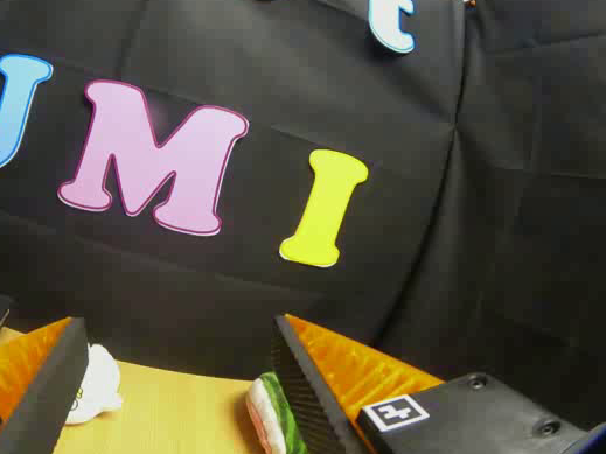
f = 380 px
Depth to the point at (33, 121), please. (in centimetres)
About 63.1 cm.
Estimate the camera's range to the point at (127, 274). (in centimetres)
About 78.8 cm.
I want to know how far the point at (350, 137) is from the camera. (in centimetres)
About 97.1 cm.
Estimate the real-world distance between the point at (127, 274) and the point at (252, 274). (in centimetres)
About 29.5 cm.
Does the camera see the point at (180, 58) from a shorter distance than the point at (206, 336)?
Yes.
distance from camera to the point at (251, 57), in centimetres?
About 81.6 cm.
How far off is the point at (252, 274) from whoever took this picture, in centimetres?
About 91.9 cm.
